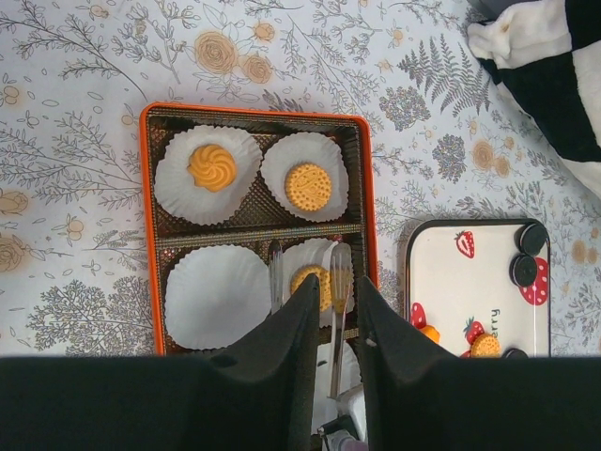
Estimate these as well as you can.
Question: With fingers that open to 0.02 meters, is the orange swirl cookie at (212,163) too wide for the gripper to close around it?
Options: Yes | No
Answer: Yes

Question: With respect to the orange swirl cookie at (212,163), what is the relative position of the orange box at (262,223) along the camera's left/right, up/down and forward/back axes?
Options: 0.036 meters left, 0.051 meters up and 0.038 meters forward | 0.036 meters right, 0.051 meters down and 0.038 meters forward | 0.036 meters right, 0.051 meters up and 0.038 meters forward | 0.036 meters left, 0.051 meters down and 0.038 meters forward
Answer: 0.036 meters right, 0.051 meters down and 0.038 meters forward

